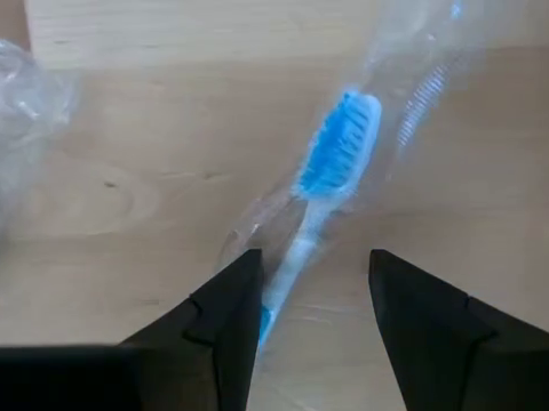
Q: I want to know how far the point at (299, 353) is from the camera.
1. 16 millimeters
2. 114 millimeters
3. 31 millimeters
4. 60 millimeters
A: 2
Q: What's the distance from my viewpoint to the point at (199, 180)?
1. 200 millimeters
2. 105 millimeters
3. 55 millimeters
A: 2
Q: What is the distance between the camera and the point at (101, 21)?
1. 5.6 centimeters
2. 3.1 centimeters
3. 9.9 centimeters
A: 3
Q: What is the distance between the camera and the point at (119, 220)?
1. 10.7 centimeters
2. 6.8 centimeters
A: 1
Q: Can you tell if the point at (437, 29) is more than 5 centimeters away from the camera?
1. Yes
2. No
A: 1
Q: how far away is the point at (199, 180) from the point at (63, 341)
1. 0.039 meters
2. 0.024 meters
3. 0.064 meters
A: 3
